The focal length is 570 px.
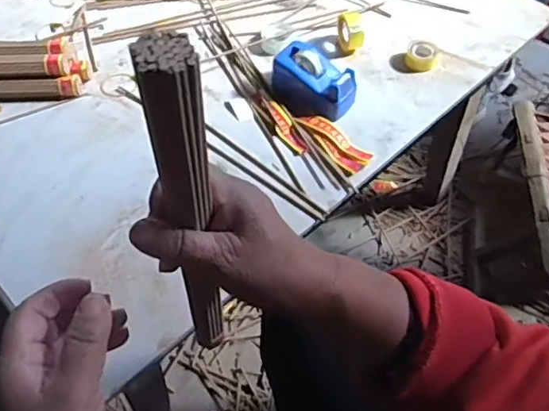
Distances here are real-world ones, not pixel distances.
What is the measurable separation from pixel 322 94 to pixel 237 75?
125mm

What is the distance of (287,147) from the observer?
65.7 cm

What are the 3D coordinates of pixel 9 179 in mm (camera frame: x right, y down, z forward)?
(-297, -29, 639)

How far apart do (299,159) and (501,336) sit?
34.9 centimetres

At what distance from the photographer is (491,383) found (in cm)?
32.5

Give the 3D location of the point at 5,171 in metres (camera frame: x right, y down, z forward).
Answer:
(-0.306, -0.039, 0.644)

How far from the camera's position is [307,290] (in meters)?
0.32

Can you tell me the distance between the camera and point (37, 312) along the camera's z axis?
32.2 centimetres

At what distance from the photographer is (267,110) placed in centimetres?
67.6

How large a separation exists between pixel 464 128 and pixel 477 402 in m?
0.69

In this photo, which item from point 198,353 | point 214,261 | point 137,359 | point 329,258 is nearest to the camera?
point 214,261

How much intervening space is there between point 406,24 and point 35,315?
2.105 feet

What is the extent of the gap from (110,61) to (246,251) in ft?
1.72

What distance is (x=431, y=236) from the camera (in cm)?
108.9

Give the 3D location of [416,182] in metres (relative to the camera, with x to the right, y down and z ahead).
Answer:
(0.287, -0.046, 1.145)

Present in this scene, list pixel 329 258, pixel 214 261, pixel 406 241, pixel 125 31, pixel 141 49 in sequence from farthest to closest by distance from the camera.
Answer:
1. pixel 406 241
2. pixel 125 31
3. pixel 329 258
4. pixel 214 261
5. pixel 141 49

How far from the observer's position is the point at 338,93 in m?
0.65

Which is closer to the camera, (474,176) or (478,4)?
(478,4)

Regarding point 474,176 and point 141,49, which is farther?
point 474,176

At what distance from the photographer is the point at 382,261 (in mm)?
1054

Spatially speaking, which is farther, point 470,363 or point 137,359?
point 137,359

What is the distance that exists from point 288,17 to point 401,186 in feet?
1.59

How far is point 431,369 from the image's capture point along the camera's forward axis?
0.32 metres
